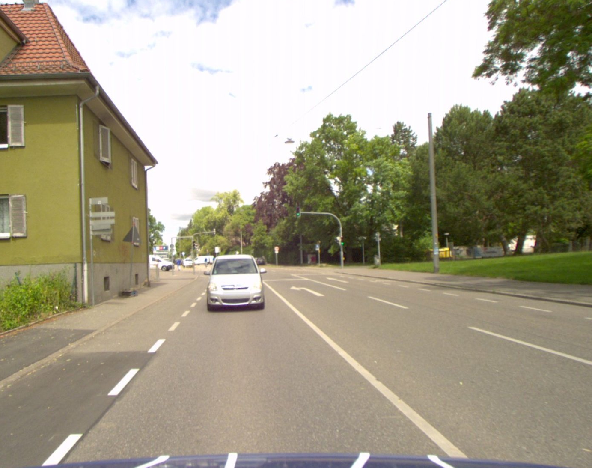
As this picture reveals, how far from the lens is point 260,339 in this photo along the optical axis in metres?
7.57

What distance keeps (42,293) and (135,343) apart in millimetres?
4065

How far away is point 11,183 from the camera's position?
1061 cm

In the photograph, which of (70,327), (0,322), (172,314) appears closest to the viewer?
(0,322)

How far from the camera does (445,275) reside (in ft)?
80.4

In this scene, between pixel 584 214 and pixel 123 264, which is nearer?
pixel 123 264

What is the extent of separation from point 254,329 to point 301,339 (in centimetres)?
147

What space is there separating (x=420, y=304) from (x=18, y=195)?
42.0 ft

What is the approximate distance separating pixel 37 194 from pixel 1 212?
140 centimetres

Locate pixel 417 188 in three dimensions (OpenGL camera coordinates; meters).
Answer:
(11.98, 4.57, -43.28)

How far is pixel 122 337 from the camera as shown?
7902 millimetres

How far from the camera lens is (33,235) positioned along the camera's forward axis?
10.6m

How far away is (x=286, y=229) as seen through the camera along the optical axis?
60.2 m

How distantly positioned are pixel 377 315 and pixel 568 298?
677 cm

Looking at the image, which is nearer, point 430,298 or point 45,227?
point 45,227

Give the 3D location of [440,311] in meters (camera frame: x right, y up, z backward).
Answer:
(3.80, -2.15, -11.38)

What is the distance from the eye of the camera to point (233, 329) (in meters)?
8.64

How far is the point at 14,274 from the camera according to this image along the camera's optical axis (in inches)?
412

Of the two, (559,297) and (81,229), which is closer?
(81,229)

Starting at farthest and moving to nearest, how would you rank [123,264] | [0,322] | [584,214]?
[584,214] → [123,264] → [0,322]

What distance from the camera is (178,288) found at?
65.9ft

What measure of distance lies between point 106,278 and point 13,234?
348 centimetres

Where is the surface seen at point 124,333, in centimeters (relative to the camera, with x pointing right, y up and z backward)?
(-397, -228, -831)
